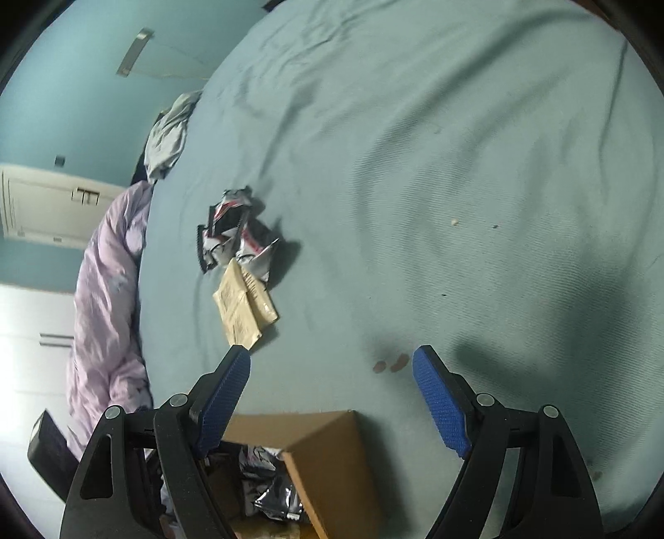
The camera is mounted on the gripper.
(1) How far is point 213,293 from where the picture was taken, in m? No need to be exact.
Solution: roughly 0.30 meters
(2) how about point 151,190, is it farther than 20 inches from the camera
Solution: yep
